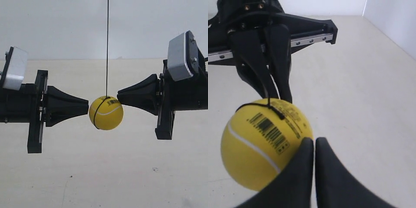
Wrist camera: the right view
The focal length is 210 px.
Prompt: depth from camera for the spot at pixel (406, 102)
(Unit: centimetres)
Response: 46.8 cm.

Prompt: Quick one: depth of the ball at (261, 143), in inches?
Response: 4.4 in.

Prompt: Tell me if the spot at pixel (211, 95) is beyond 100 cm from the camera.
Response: No.

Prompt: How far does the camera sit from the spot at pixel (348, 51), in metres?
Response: 0.644 m.

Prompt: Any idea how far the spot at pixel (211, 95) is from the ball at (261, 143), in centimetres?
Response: 36.5 cm.

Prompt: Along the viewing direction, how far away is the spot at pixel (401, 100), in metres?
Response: 0.470 m.

